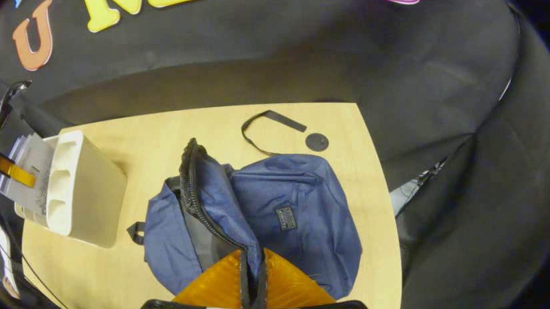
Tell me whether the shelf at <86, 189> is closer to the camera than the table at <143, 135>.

yes

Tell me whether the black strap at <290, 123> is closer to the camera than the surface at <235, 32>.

no

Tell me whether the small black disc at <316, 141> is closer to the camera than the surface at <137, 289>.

no

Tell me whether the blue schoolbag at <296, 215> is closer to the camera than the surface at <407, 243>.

yes

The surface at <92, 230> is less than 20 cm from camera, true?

no

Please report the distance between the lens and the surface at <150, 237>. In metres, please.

approximately 0.331 m

